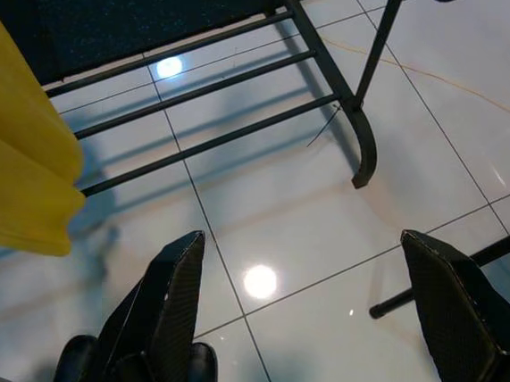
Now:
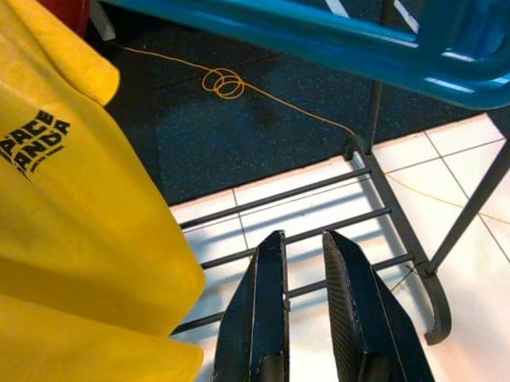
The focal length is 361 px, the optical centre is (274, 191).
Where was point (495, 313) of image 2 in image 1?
[415, 153]
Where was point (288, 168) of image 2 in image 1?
[205, 27]
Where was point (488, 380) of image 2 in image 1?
[408, 209]
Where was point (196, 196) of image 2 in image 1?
[99, 63]
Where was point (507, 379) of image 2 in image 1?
[424, 207]
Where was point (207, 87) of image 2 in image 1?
out of view
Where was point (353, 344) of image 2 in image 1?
on the gripper
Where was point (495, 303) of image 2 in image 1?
[415, 144]
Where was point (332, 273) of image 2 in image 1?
on the gripper
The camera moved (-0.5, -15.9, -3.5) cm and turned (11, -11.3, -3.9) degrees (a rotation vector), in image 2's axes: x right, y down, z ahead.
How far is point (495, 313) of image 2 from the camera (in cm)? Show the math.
Same point in image 1: (415, 153)
Lens distortion: small
With the camera's turn undone = (415, 153) rotated by (-11, 11.3, 3.9) degrees = (506, 236)
Shift in y = 236 − 313 = -77 px
Pixels from centre = 236 − 191 = 45 px
Depth = (focal length × move down − pixels from centre × move ahead) / shift = (361 × (-15.9) − 45 × (-3.5)) / (-77) = (-5739.9 − (-157.5)) / (-77) = -5582.4 / (-77) = 72.5 cm
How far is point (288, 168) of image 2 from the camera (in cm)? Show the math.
Same point in image 1: (205, 27)
Lens distortion: small
With the camera's turn undone = (205, 27) rotated by (-11, 11.3, 3.9) degrees = (287, 105)
Shift in y = 105 − 168 = -63 px
Pixels from centre = 105 − 191 = -86 px
Depth = (focal length × move down − pixels from centre × move ahead) / shift = (361 × (-15.9) − (-86) × (-3.5)) / (-63) = (-5739.9 − 301) / (-63) = -6040.9 / (-63) = 95.9 cm
